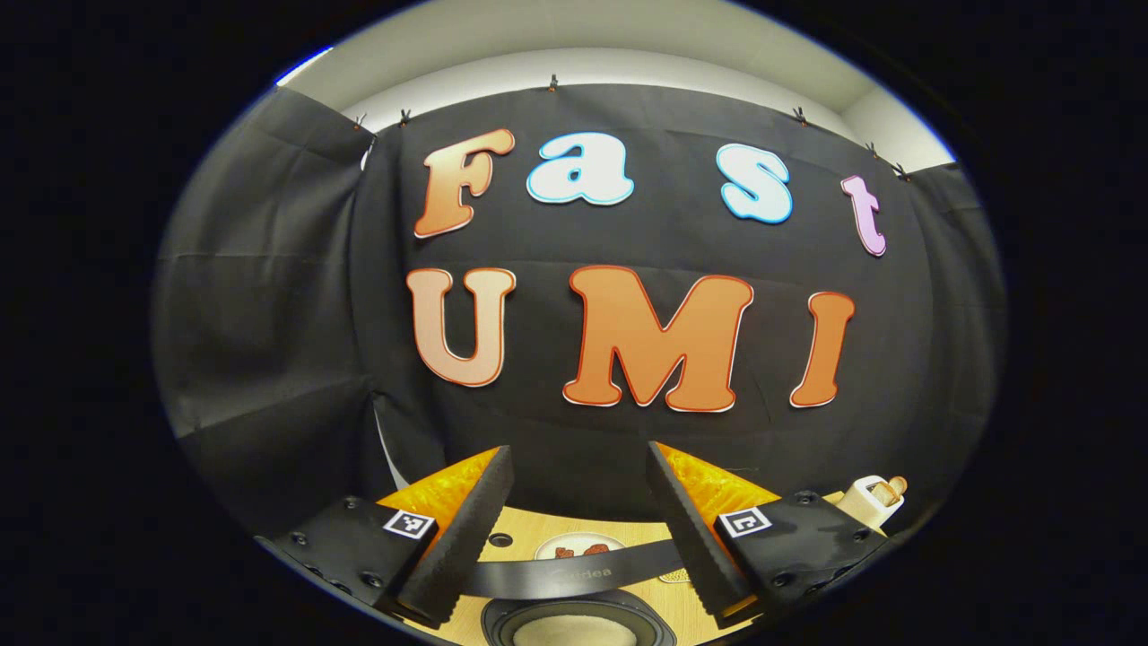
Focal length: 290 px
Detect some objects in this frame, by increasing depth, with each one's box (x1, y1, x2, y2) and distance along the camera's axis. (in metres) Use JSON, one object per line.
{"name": "blue letter cutout", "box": [717, 144, 793, 223], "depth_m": 0.479}
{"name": "blue letter cutout", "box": [526, 132, 634, 205], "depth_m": 0.547}
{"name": "orange letter cutout", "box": [563, 266, 753, 413], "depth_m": 0.554}
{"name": "orange letter cutout", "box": [414, 128, 515, 239], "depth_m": 0.600}
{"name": "orange letter cutout", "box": [406, 268, 516, 388], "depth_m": 0.606}

